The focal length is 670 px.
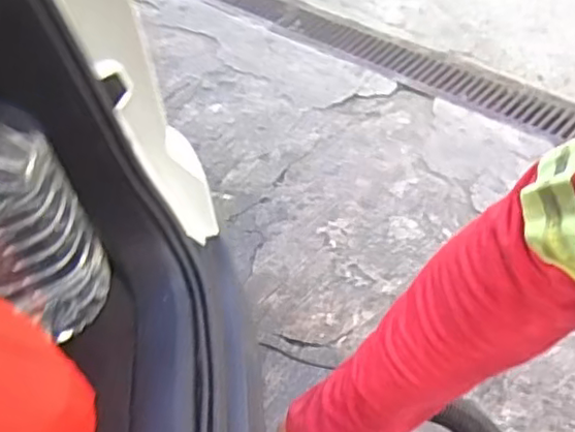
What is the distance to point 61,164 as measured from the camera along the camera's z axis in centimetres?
78.3

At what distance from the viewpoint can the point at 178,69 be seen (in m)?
2.326

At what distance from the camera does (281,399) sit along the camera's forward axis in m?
1.448

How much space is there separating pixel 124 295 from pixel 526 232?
0.571 metres

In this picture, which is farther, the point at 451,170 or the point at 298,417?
the point at 451,170

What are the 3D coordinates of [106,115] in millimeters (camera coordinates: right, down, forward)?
(-193, -106, 758)

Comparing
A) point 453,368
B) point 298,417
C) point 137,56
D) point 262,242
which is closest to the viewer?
point 453,368

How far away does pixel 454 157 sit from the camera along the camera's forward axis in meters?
1.913

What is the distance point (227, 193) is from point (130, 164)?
1.115 m

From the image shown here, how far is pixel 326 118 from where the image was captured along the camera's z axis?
2086 mm

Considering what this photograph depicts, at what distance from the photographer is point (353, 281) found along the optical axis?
165.9 cm

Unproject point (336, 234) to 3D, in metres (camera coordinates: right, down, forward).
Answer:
(0.129, 0.049, 1.769)

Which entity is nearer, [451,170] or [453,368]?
[453,368]

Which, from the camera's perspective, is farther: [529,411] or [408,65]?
[408,65]

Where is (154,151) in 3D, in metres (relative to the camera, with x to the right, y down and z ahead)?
(-0.161, -0.076, 0.847)

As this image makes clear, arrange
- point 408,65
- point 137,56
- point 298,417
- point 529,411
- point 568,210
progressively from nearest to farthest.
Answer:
point 568,210, point 298,417, point 137,56, point 529,411, point 408,65

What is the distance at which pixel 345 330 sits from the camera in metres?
1.575

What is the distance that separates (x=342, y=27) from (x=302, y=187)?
2.501 ft

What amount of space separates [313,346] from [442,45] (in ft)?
3.890

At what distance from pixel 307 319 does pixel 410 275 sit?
0.932ft

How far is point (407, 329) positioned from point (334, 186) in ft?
4.549

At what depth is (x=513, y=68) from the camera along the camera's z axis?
2.145 meters

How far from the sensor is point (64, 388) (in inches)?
26.90
